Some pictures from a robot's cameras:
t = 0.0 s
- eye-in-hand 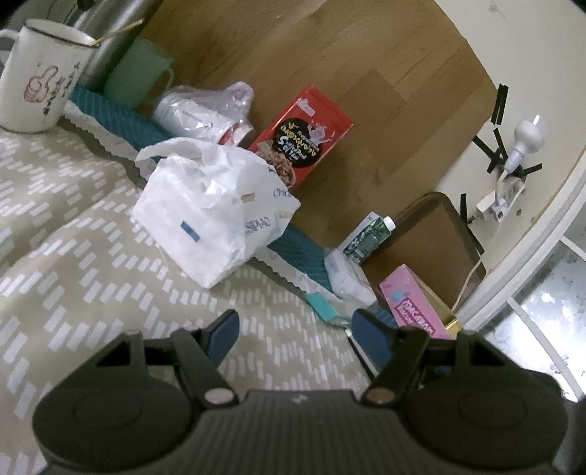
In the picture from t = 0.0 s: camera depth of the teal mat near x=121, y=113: 27 cm
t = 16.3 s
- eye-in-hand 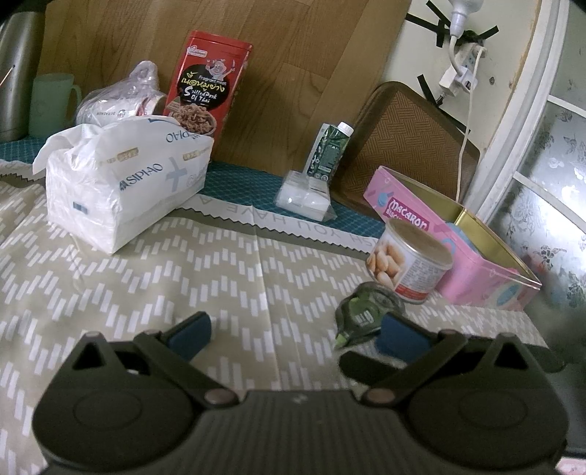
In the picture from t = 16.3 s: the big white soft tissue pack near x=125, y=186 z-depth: 15 cm
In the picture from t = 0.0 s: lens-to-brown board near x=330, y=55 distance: 37 cm
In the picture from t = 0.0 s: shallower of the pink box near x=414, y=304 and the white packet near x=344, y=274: The white packet
